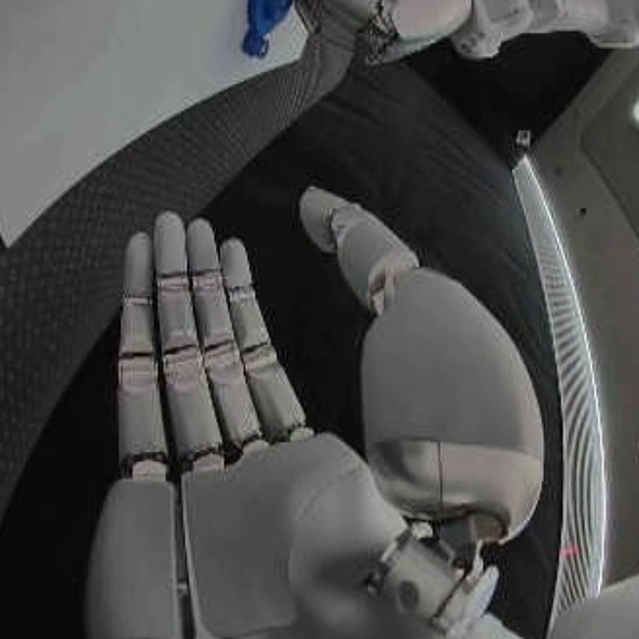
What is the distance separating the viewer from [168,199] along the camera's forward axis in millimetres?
239

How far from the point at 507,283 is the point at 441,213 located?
1.658 ft

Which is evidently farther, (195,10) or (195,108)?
(195,108)

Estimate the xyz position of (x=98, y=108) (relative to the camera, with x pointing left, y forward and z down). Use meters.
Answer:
(0.129, 0.097, -0.094)

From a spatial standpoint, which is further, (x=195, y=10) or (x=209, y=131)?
(x=209, y=131)

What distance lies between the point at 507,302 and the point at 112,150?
152.5 cm

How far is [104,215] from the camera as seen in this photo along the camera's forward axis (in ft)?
0.52

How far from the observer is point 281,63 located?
27.6 cm

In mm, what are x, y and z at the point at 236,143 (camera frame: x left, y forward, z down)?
(115, 316, -194)

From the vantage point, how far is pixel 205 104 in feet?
0.67

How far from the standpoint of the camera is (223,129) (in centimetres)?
26.5

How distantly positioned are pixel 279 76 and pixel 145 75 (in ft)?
0.84

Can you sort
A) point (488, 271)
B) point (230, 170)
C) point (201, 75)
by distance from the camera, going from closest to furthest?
1. point (201, 75)
2. point (230, 170)
3. point (488, 271)

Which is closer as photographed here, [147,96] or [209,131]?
[147,96]

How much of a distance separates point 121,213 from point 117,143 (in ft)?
0.21

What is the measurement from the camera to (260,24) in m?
0.17

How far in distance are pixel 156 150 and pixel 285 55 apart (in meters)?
0.21

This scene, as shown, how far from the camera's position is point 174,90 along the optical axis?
14.8 centimetres

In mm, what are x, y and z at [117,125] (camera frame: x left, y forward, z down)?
(133, 120, -98)

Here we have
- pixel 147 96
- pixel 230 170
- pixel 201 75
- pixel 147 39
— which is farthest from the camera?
pixel 230 170

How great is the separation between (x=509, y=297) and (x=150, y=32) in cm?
156.6

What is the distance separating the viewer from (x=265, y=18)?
0.550 ft

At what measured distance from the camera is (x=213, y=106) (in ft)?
0.71
